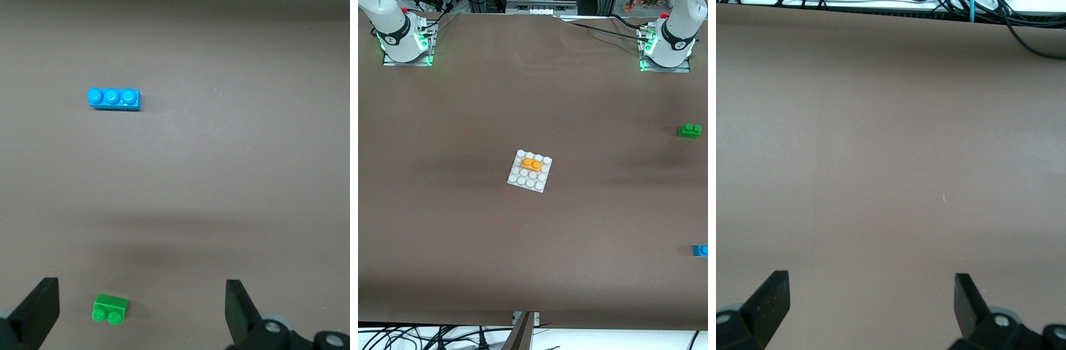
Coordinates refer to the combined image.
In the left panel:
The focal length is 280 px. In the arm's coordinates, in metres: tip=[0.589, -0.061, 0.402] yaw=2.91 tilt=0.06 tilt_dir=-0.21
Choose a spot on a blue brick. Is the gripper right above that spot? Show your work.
Blue brick: at (114, 98)
Going straight down, the gripper lands at: (169, 190)
Error right in the image ≈ -0.096 m
Error up in the image ≈ 0.176 m
Image right, in the arm's axes = (cos(yaw), sin(yaw)) = (cos(2.91), sin(2.91)) = (-0.973, 0.230)
Image up, in the arm's axes = (-sin(yaw), cos(yaw)) = (-0.230, -0.973)
Move = error right × image right + error up × image up = -0.096 × (-0.973, 0.230) + 0.176 × (-0.230, -0.973) = (0.053, -0.193) m
Goal = tip + move = (0.589, -0.061) + (0.053, -0.193) = (0.642, -0.254) m
Distance to move = √(0.053² + (-0.193)²) = 0.200 m
Lined up (within 0.02 m)? 0.200 ≥ 0.02, so no
